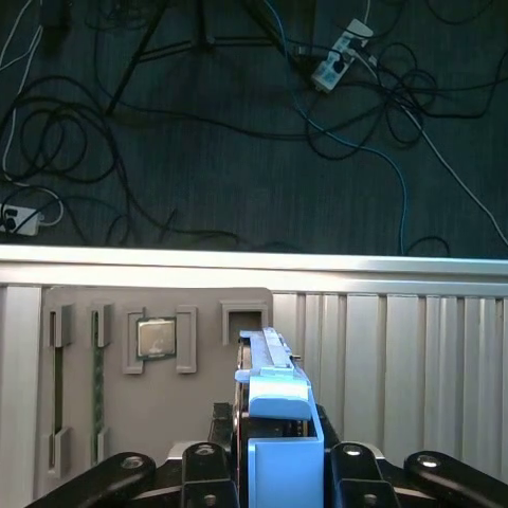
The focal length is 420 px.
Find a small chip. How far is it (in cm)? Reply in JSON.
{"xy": [157, 333], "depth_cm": 37.1}
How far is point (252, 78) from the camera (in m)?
1.24
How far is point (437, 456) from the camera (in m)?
0.11
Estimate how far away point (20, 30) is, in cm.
121.4
